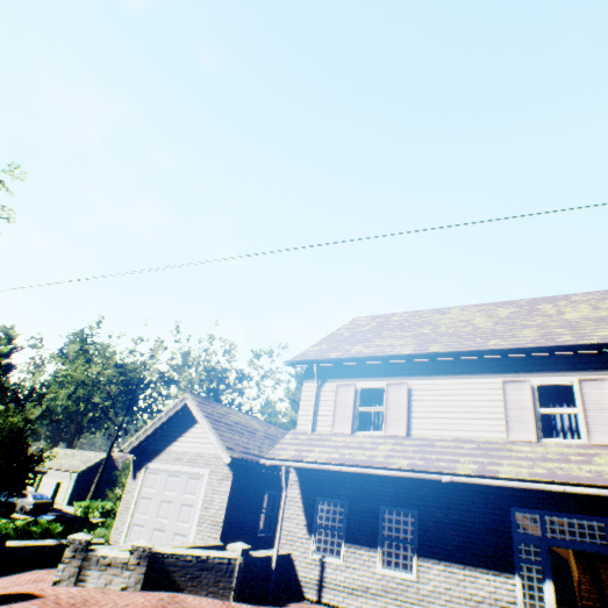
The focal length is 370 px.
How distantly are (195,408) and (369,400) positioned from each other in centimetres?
676

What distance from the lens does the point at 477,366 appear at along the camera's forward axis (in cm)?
1043

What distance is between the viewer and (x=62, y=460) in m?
44.4

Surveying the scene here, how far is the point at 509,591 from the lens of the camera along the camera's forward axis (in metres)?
7.70

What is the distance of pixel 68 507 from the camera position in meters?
38.2

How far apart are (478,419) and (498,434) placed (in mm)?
605

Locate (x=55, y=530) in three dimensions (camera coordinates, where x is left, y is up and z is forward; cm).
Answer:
(1009, -930, 1505)

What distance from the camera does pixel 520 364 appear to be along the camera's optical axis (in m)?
9.90

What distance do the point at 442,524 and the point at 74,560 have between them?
28.1 feet

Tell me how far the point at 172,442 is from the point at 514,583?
12222 mm

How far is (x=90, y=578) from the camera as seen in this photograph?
786 centimetres

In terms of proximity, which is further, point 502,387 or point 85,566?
point 502,387

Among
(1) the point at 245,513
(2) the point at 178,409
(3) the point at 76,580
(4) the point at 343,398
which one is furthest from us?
(2) the point at 178,409

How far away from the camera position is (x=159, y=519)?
526 inches

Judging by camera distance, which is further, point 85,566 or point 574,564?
point 574,564

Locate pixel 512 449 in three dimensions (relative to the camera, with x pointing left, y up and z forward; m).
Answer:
(-5.18, -3.62, 8.72)

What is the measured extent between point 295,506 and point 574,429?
8037 mm

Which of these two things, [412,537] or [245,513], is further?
[245,513]

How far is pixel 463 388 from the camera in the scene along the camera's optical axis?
33.9ft

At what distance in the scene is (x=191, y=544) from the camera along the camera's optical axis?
35.2 ft

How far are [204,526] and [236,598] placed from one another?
433 cm

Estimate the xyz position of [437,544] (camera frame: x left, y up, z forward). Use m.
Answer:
(-3.39, -6.09, 8.79)

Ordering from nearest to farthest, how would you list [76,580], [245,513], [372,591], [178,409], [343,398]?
[76,580] < [372,591] < [343,398] < [245,513] < [178,409]
